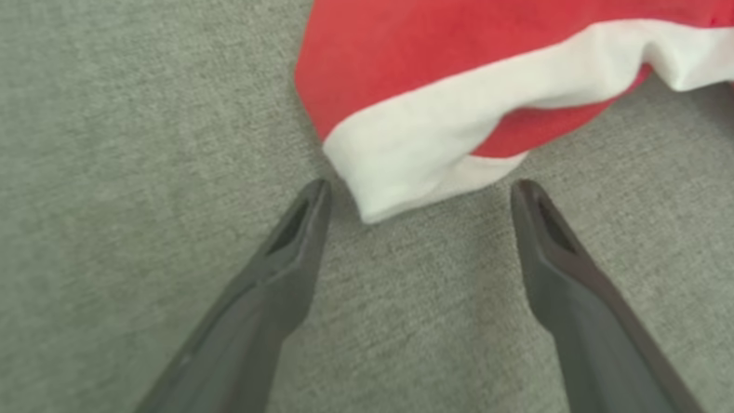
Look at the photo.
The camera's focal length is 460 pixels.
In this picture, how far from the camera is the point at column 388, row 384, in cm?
approximately 10 centimetres
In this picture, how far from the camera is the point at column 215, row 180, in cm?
approximately 10 centimetres
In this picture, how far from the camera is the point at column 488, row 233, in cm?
approximately 11 centimetres
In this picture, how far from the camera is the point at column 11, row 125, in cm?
approximately 10 centimetres
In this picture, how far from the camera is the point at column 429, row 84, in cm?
approximately 8 centimetres
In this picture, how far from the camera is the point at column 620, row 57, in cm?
approximately 9 centimetres
